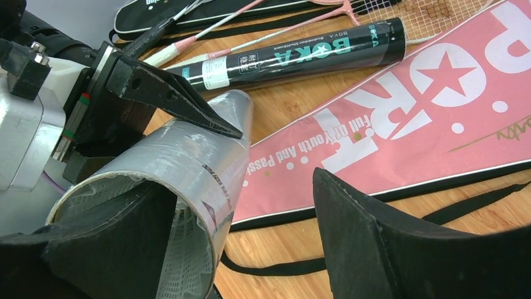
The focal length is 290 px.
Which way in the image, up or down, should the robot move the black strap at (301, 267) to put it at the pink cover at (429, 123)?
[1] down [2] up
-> 2
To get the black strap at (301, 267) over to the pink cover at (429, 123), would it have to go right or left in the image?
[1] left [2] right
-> 2
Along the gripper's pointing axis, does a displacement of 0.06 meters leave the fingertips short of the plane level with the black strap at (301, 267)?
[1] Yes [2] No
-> 2
